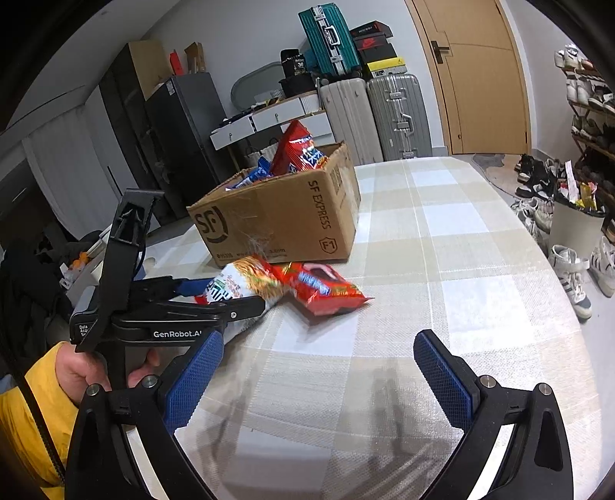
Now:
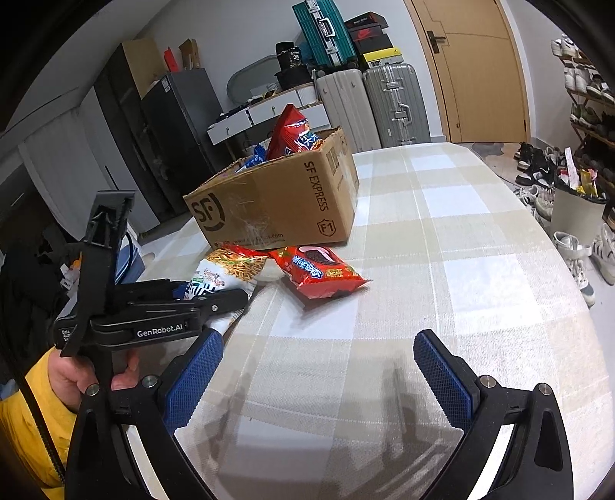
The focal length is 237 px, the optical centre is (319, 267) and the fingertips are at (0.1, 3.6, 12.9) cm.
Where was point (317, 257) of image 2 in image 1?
[322, 274]
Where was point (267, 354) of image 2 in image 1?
[269, 368]
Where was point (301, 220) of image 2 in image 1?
[304, 237]
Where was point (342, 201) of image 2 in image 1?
[344, 220]
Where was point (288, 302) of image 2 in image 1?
[291, 318]
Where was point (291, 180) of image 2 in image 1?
[295, 198]
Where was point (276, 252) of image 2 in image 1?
[280, 267]
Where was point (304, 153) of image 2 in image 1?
[308, 172]
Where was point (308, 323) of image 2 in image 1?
[313, 338]
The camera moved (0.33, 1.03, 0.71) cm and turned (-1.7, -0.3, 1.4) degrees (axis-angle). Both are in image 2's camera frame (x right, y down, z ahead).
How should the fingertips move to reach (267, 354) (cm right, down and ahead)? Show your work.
In image 1: (269, 368)
Lens distortion: small
Corrected for the turn = (269, 368) rotated by (1.7, 0.3, -1.4) degrees = (273, 361)
Shift in y = 361 − 354 = 7 px, too small to triangulate
Estimated depth ≈ 19.8 cm
Right of the camera ≈ -4.7 cm
Down from the camera ≈ 7.8 cm
From the fingertips = (right, down, depth) − fingertips = (-4.7, 7.8, 19.8) − (0.1, 3.6, 12.9) = (-4.8, 4.2, 6.9) cm
Would closing now pinch that exact spot? no
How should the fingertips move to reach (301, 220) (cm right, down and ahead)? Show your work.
In image 1: (304, 237)
Lens distortion: small
Corrected for the turn = (304, 237) rotated by (1.7, 0.3, -1.4) degrees = (304, 230)
Shift in y = 230 − 220 = 10 px
Pixels from centre = 230 − 267 = -37 px
Depth = (focal length × move down − pixels from centre × move ahead) / shift = (237 × 1.03 − (-37) × 0.71) / 10 = (244.11 − (-26.27)) / 10 = 270.38 / 10 = 27.0 cm
Right of the camera = (x − centre x) × depth / focal length = (301 − 319) × 27.0 / 237 = -2.1 cm
Down from the camera = (y − centre y) × depth / focal length = (220 − 267) × 27.0 / 237 = -5.4 cm
From the fingertips = (right, down, depth) − fingertips = (-2.1, -5.4, 27.0) − (0.1, 3.6, 12.9) = (-2.2, -9.0, 14.1) cm
Would closing now pinch that exact spot? no
